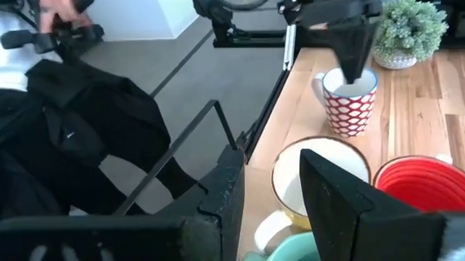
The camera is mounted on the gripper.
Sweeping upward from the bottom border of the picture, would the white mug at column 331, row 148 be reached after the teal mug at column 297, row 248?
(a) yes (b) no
a
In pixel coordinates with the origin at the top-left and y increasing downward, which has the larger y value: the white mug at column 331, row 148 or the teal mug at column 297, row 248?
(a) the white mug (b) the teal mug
b
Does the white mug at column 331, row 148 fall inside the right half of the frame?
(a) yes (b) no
a
